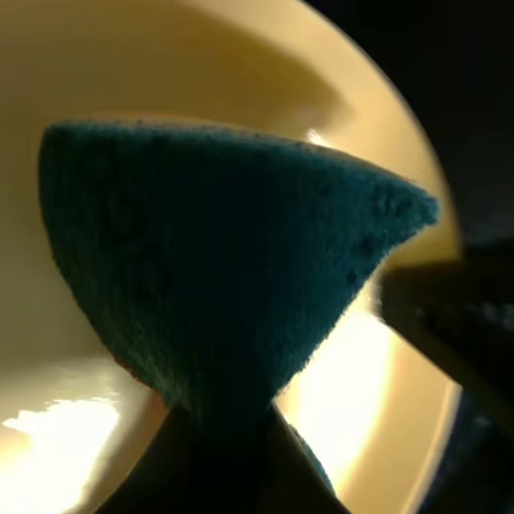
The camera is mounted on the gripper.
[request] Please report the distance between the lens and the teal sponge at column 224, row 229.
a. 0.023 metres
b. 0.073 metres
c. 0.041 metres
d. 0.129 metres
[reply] b
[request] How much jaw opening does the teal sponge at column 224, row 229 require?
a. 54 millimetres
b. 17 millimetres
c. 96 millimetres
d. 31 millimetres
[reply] a
